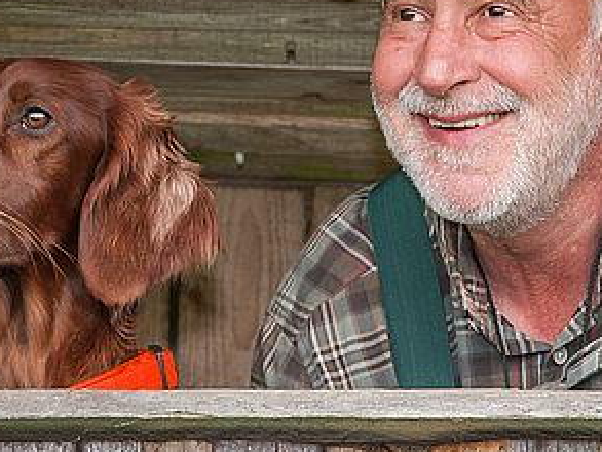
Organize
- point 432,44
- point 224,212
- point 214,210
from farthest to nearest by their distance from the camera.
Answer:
point 224,212 → point 214,210 → point 432,44

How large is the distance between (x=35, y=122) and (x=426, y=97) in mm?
948

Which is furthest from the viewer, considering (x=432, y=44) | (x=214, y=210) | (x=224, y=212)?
(x=224, y=212)

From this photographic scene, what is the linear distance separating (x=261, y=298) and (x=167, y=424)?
8.82 ft

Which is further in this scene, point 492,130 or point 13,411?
point 492,130

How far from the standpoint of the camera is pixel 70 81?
4684 mm

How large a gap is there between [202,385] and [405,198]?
4.84 feet

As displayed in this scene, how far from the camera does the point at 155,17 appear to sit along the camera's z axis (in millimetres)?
4793

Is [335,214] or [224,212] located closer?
[335,214]

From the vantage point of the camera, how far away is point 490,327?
4044 millimetres

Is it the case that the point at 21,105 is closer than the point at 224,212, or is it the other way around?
the point at 21,105

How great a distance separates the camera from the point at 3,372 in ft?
15.4

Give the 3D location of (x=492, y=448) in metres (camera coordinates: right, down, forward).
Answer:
(0.27, 0.32, 3.11)

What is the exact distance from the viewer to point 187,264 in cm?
474

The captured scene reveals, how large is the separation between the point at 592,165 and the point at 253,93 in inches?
49.9

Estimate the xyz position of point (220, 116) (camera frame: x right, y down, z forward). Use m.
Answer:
(-0.20, -0.27, 5.37)

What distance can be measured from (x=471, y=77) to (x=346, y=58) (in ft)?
3.31

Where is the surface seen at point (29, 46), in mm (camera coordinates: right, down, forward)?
(-613, -406, 4957)

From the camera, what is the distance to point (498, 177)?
3.98m

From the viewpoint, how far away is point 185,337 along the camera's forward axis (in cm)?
573

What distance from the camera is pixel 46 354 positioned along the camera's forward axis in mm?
4614

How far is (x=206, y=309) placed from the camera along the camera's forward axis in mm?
5708

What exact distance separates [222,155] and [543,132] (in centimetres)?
172
